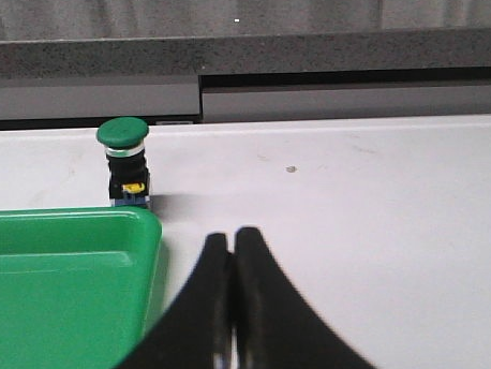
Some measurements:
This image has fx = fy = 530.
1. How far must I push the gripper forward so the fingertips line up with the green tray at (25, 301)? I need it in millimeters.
187 millimeters
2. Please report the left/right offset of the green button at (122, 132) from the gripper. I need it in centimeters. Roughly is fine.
left: 8 centimeters
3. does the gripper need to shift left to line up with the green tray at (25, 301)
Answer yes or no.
yes
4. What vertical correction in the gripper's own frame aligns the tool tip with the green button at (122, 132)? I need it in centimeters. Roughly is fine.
down: 7 centimeters
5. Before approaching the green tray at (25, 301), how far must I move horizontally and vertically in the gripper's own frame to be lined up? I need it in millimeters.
left: 137 millimeters, down: 159 millimeters
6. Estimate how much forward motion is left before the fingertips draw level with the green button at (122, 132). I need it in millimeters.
262 millimeters
